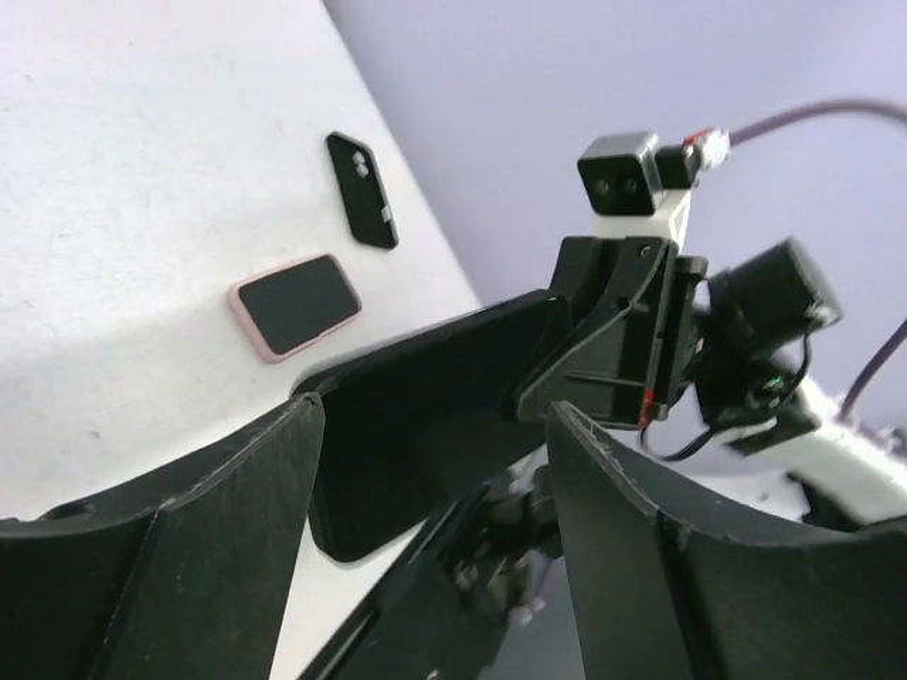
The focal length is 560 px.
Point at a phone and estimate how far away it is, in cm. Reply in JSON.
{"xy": [288, 305], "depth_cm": 51.2}
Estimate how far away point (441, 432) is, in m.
0.22
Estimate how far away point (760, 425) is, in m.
0.37
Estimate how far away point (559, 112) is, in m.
0.76
